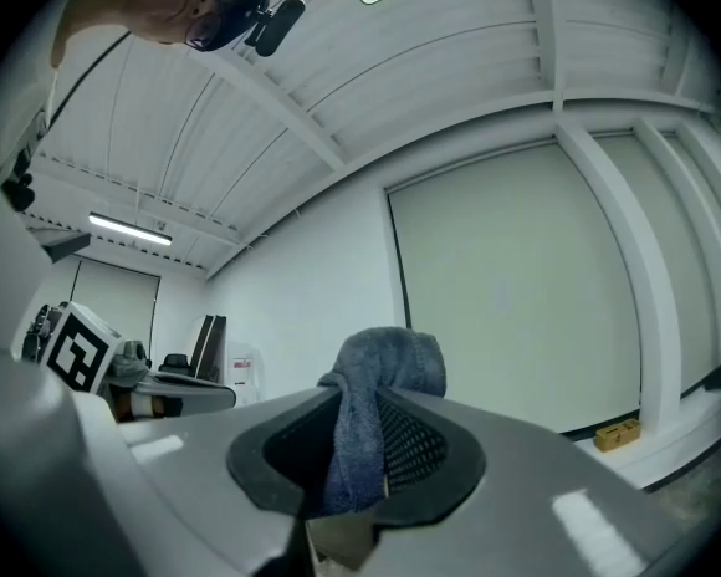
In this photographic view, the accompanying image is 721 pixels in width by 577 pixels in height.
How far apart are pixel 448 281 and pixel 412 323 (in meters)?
0.35

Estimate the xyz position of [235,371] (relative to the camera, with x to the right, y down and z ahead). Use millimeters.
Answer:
(-1230, 800, 1530)

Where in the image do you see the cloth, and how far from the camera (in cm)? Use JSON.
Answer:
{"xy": [376, 378], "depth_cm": 10.3}

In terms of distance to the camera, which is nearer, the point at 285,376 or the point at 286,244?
the point at 285,376

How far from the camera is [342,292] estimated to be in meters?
1.33

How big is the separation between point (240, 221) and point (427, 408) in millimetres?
2734

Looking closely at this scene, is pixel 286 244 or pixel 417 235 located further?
pixel 286 244

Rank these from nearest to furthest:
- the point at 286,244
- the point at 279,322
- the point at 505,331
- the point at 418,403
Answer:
the point at 418,403
the point at 505,331
the point at 279,322
the point at 286,244

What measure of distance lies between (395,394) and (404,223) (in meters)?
1.40

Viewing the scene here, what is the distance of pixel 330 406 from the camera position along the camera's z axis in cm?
8.7

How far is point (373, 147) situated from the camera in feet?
4.06

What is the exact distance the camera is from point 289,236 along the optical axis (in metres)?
1.87

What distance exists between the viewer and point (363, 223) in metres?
1.38

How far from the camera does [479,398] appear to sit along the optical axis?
2.701 ft

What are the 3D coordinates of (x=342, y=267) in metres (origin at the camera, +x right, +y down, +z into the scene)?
(-0.135, -0.155, 1.385)

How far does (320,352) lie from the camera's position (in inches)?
52.02

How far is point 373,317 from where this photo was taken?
1.16m

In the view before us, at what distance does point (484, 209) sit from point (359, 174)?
3.468 ft
